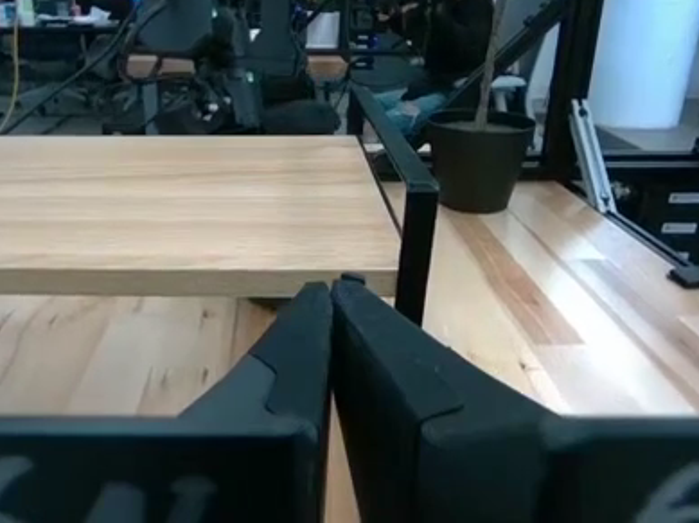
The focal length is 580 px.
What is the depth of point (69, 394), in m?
0.36
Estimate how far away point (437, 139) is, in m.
0.65
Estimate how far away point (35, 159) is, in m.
0.33
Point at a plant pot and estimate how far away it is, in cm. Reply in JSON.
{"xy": [478, 155], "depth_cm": 62.1}
